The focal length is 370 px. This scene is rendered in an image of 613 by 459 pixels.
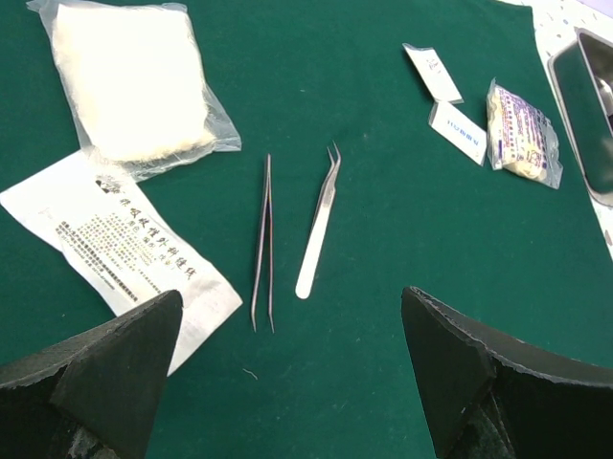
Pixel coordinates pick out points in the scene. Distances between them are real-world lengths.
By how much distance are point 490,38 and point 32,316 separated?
52.9 centimetres

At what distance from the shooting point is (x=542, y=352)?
0.09 meters

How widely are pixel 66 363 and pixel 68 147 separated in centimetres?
17.7

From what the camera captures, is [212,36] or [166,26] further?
[212,36]

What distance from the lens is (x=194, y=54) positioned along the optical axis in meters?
0.25

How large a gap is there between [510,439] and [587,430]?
21 millimetres

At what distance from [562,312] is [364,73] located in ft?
0.95

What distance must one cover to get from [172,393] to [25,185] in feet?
0.44

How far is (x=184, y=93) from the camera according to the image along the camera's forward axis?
0.23 meters

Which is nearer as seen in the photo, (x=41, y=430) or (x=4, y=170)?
(x=41, y=430)

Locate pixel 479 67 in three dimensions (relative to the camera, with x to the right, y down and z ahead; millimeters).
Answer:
(190, -189, 422)

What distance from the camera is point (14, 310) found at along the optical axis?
17.8 centimetres

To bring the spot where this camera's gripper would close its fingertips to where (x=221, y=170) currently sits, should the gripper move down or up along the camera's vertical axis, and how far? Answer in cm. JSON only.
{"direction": "up", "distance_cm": 6.6}

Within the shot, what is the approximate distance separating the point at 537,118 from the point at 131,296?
0.43 m

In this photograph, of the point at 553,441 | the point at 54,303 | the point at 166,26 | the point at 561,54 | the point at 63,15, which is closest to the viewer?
the point at 553,441

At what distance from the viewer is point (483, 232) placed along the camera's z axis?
0.34 m

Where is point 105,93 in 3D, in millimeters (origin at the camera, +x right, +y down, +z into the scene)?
(-119, -80, 213)

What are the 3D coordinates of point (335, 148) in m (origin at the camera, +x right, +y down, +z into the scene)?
(0.018, -0.066, 0.293)

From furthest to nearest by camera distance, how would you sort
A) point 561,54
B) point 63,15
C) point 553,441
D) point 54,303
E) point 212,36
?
point 561,54 → point 212,36 → point 63,15 → point 54,303 → point 553,441

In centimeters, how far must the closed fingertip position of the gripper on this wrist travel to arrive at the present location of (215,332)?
8.7

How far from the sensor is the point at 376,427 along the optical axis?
235 millimetres

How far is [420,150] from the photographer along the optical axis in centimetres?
33.6

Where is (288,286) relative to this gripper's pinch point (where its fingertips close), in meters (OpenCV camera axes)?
(-0.007, 0.010, 0.093)

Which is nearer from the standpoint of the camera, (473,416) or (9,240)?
(473,416)

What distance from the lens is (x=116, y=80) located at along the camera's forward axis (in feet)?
0.71

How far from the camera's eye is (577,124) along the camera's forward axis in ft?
1.51

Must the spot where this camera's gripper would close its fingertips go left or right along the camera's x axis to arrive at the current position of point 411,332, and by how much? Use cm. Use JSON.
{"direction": "right", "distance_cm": 4.4}
